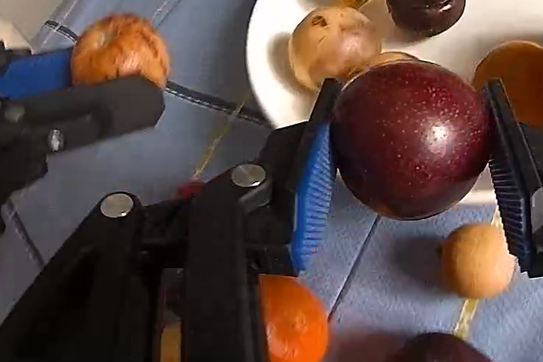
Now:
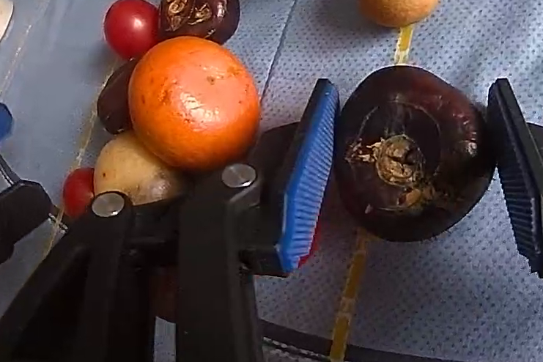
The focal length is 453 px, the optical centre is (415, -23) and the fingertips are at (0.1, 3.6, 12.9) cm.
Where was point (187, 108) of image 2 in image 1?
[271, 341]
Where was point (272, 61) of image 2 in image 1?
[341, 287]
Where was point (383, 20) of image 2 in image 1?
[454, 285]
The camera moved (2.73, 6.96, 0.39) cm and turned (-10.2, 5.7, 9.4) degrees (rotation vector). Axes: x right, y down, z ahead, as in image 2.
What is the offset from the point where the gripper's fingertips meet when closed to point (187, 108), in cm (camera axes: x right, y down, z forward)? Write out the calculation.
In image 1: (271, 341)
Lens distortion: too large to triangulate
Estimated depth ≈ 11.8 cm
Right of the camera ≈ -6.8 cm
Down from the camera ≈ 3.9 cm
From the fingertips = (right, down, depth) - fingertips = (-6.8, 3.9, 11.8) - (0.1, 3.6, 12.9) = (-6.9, 0.3, -1.1) cm
Between the fingers? no
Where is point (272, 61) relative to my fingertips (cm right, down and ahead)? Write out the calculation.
In image 1: (341, 287)
Lens distortion: too large to triangulate
Estimated depth ≈ 16.4 cm
Right of the camera ≈ -5.4 cm
Down from the camera ≈ 3.2 cm
From the fingertips = (right, down, depth) - fingertips = (-5.4, 3.2, 16.4) - (0.1, 3.6, 12.9) = (-5.5, -0.4, 3.5) cm
Between the fingers? no
